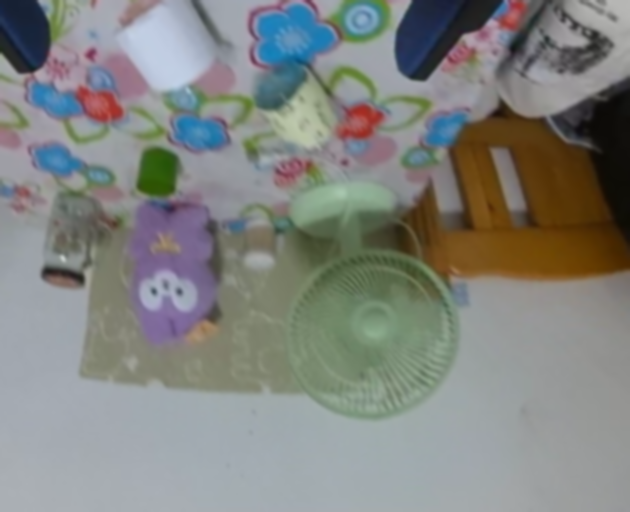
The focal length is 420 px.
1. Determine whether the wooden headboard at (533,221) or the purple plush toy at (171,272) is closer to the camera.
purple plush toy
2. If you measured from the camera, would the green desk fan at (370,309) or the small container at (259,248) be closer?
green desk fan
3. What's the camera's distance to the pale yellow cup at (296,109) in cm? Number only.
35.1
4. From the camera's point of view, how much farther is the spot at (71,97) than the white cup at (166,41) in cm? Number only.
11.1
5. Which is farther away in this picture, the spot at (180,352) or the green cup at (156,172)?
spot at (180,352)
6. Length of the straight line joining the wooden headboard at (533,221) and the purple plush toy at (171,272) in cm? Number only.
70.6
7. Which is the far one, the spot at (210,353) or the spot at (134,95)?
spot at (210,353)
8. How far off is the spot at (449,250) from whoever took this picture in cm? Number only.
72.4
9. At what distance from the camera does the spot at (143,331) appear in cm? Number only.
64.5
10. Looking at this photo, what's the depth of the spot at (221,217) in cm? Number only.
68.4
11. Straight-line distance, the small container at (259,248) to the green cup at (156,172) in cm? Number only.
25.1
